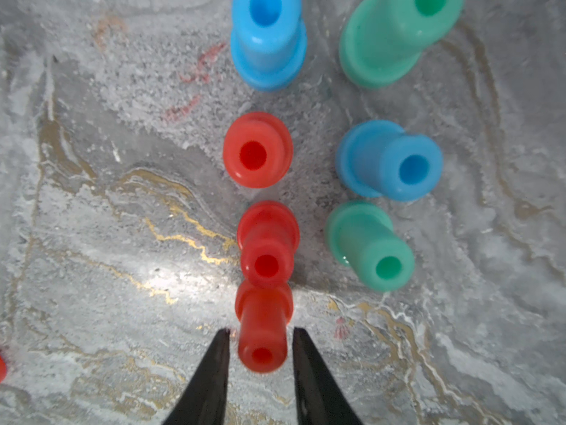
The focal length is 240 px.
what is distance between the spot at (218, 264) and the spot at (72, 407)
Measure in inches. Use a full sentence.
Answer:
Between the spot at (218, 264) and the spot at (72, 407), the distance is 5 inches.
the spot at (308, 69) further than 6 inches from cam
Answer:
No.
How far is the spot at (29, 356) from me, looking through this camera? Measure in inches. Use a full sentence.
Answer:
From the lens, the spot at (29, 356) is about 5 inches away.
Tell me the distance from the camera to the spot at (72, 407). Measure in inches. Use a full sentence.
Answer:
Relative to the camera, the spot at (72, 407) sits at a depth of 5 inches.
Camera distance of the spot at (126, 140)? Measure in inches. Use a full sentence.
Answer:
In camera coordinates, the spot at (126, 140) has a depth of 4 inches.
Assess if the spot at (218, 264) is at a larger distance from the camera than the spot at (348, 174).
Answer:
Yes.
Can you estimate how far the spot at (497, 24) is from the spot at (308, 69)? Measure in inches. Reply in plain English.
Answer:
Straight-line distance, the spot at (308, 69) to the spot at (497, 24): 3 inches.
How far away does the spot at (497, 24) sit from the point where this was shot? Measure in inches. Use a full sentence.
Answer:
The depth at the spot at (497, 24) is 4 inches.
